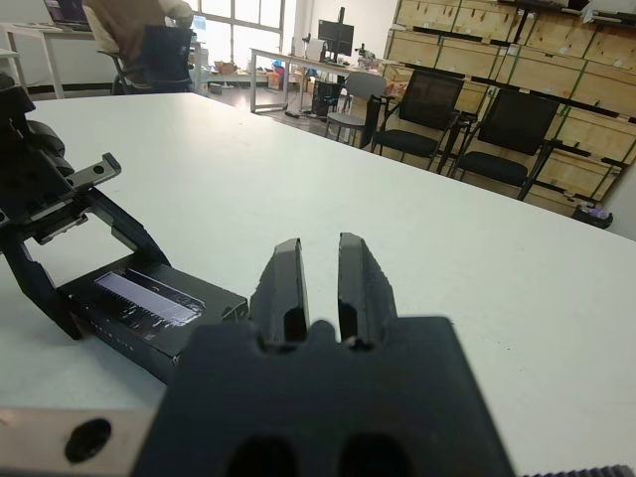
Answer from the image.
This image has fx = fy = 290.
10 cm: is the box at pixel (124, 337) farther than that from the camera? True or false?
true
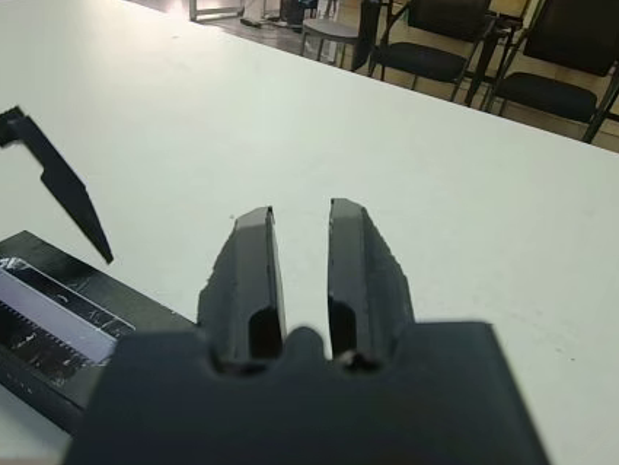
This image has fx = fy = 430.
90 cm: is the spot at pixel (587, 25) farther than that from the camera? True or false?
true
